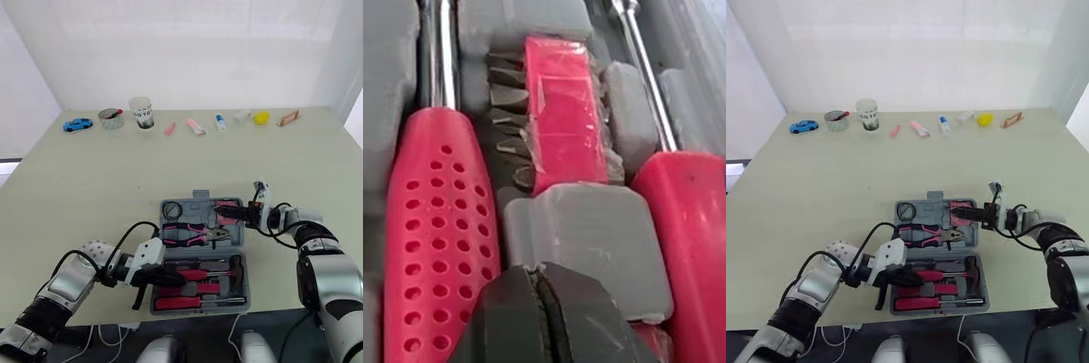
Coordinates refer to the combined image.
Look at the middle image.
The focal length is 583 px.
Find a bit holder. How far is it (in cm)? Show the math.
Position in the image: (567, 106)
Edge pixels: (493, 123), (602, 105)
Apparent size = sqrt((602 - 493)^2 + (123 - 105)^2) = 110 px
True size: about 2.5 cm
Distance = focal length * true size / apparent size = 583 * 2.5 / 110 = 13.2 cm
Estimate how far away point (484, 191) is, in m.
0.111
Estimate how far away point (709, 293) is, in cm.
10.4
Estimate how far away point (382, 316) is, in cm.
10.0
